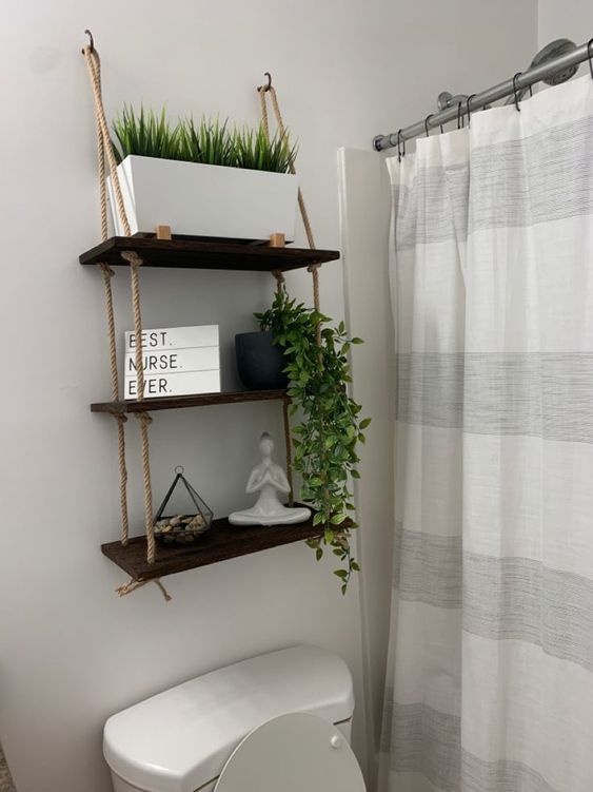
**The dark stained wood plank @ (203, 255) from the white ceramic yoga figurine @ (269, 494), distance?
Options: 20 cm | 43 cm | 91 cm**
43 cm

**How far away does the geometric metal terrarium sit from the point where this was shot?
Options: 173 cm | 65 cm | 106 cm**
173 cm

**What distance separates the white ceramic yoga figurine from the camera?
Options: 179 cm | 300 cm | 107 cm**
179 cm

**How far from the camera would you say the dark stained wood plank @ (203, 255) is?
Options: 164 cm | 86 cm**
164 cm

